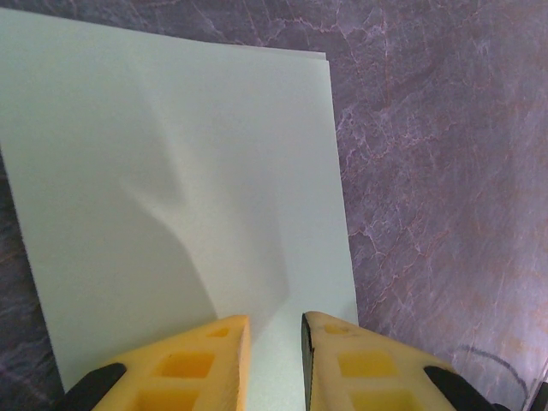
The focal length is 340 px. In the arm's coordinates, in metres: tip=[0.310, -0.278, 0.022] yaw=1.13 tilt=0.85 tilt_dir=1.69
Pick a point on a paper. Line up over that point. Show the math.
Paper: pixel (172, 164)
Going straight down, the gripper lands at: (252, 321)
Offset right in the picture ≈ -0.024 m
Offset up in the picture ≈ 0.045 m
Picture right, in the arm's axes = (cos(yaw), sin(yaw)) = (cos(1.13), sin(1.13)) = (0.427, 0.904)
Picture up, in the arm's axes = (-sin(yaw), cos(yaw)) = (-0.904, 0.427)
Move = offset right × picture right + offset up × picture up = -0.024 × (0.427, 0.904) + 0.045 × (-0.904, 0.427) = (-0.051, -0.002) m
Goal = tip + move = (0.310, -0.278) + (-0.051, -0.002) = (0.259, -0.280) m
Distance to move = √((-0.051)² + (-0.002)²) = 0.051 m
Lined up to begin with (within 0.02 m)? 0.051 ≥ 0.02, so no
